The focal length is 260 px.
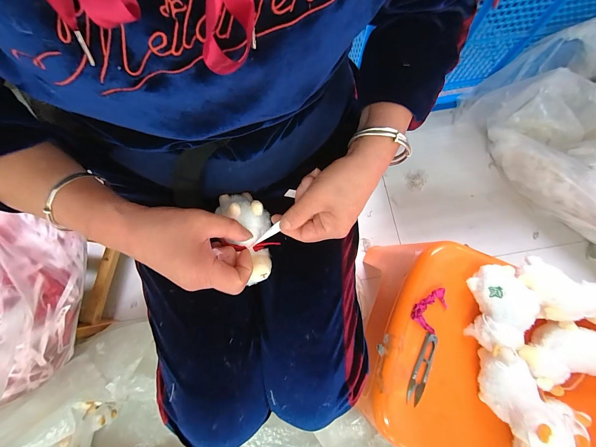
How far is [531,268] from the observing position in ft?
1.33

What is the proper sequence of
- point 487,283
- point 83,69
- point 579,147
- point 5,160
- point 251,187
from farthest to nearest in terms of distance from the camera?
point 579,147 > point 487,283 > point 251,187 > point 5,160 > point 83,69

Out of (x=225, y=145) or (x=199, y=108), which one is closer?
(x=199, y=108)

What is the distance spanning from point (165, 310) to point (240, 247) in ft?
0.35

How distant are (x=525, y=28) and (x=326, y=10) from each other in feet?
2.45

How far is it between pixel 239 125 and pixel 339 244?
0.18 meters

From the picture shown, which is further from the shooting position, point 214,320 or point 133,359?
point 133,359

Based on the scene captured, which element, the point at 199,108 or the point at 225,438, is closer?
the point at 199,108

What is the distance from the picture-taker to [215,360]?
27.6 cm

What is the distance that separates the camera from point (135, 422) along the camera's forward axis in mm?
647

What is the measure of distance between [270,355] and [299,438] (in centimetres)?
36.8

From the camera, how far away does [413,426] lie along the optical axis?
38.4 centimetres

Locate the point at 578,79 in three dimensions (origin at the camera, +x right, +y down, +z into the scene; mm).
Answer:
(640, -327, 600)

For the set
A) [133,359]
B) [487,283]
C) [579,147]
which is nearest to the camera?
[487,283]

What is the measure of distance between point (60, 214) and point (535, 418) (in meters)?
0.56

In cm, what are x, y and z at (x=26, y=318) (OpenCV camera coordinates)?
(-43.4, 15.1, 42.1)

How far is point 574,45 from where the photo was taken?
24.75 inches

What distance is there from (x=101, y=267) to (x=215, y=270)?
587 millimetres

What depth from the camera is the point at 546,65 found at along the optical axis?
672mm

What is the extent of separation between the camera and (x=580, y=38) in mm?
613

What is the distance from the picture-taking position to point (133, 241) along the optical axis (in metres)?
0.24

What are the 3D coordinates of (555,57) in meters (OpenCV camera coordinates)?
(0.641, -0.414, 0.656)

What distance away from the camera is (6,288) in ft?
1.32
